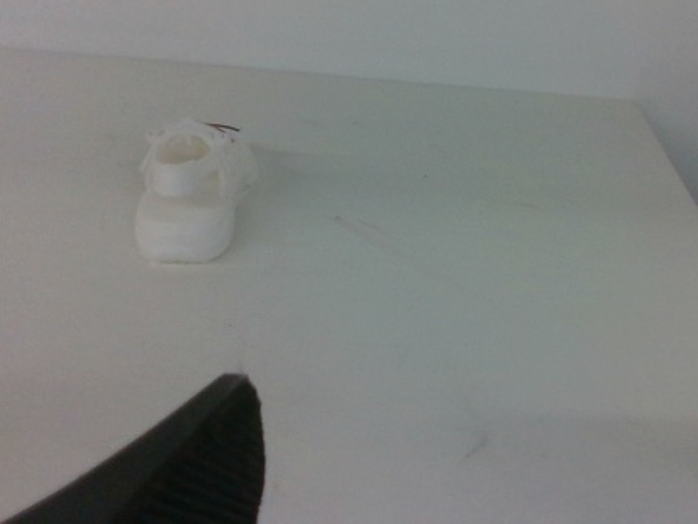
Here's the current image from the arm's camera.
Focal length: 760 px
From the image, the width of the shoe near [191, 196] is estimated at 5.2 cm.
Measured from the camera, the shoe near [191, 196] is 41.1 cm away.
